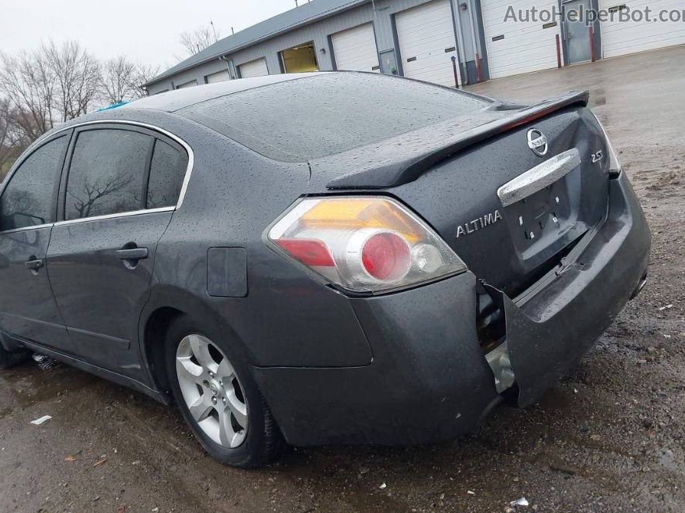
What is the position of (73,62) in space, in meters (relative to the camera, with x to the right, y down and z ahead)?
(-22.48, -16.21, 52.29)

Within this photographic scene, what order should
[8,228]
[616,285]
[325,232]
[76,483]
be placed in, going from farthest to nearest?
[8,228], [76,483], [616,285], [325,232]

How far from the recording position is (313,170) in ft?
7.29

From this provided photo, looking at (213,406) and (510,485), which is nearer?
(510,485)

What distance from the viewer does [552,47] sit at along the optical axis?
918 inches

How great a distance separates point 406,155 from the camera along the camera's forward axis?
7.06 ft

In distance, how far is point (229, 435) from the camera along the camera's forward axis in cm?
265

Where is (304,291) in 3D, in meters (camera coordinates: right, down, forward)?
(-0.12, 0.11, 2.03)

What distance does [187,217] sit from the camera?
2473mm

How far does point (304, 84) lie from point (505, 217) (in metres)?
1.44

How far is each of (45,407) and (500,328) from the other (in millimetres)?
3032

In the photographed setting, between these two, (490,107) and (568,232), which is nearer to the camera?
(568,232)

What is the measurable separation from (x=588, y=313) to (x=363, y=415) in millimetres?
914

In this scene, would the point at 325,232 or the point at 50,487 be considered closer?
the point at 325,232

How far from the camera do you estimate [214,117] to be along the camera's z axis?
2.70 metres

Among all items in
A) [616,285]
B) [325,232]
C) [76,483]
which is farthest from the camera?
[76,483]

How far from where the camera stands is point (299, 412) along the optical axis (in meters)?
2.24

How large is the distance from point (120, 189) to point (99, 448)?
1340mm

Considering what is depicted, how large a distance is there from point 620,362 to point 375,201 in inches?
66.0

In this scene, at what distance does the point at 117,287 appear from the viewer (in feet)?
9.34

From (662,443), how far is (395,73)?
28.0m

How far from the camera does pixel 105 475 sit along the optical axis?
9.58 ft

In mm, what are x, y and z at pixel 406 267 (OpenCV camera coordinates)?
(202, 34, 1973)
